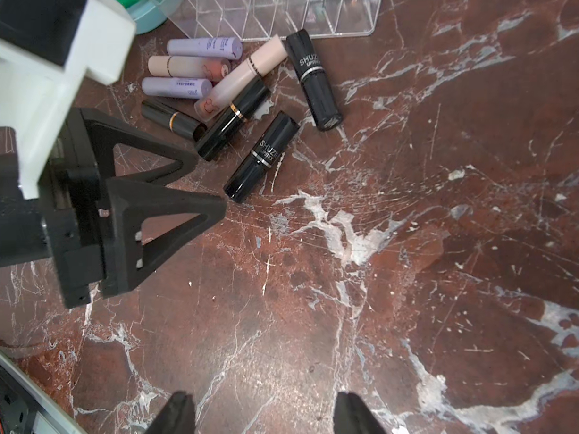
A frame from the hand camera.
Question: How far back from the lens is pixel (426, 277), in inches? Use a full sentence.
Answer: From the viewpoint of this photo, pixel (426, 277) is 8.5 inches away.

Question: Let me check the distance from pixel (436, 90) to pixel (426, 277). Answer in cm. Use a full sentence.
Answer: The distance from pixel (436, 90) to pixel (426, 277) is 11.8 centimetres.

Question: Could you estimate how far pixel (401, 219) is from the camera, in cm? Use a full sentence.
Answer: From the viewpoint of this photo, pixel (401, 219) is 22.5 centimetres away.

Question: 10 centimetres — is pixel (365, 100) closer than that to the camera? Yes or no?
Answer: No

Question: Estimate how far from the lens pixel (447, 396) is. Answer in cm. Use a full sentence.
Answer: In this image, the depth of pixel (447, 396) is roughly 20.3 centimetres.

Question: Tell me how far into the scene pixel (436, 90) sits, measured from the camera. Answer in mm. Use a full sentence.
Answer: Pixel (436, 90) sits 227 millimetres from the camera.

